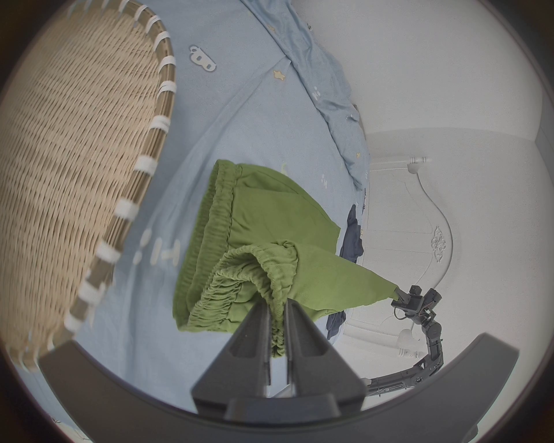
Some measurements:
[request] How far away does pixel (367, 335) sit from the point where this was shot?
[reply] 70.8 cm from the camera.
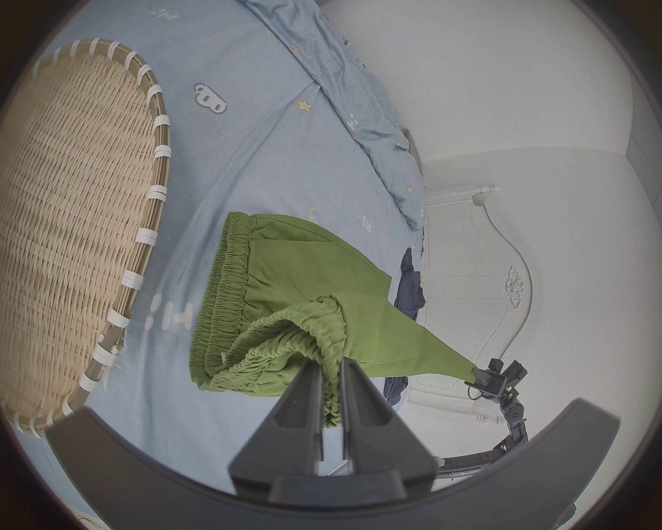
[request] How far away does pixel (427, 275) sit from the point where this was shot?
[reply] 102.8 cm from the camera.
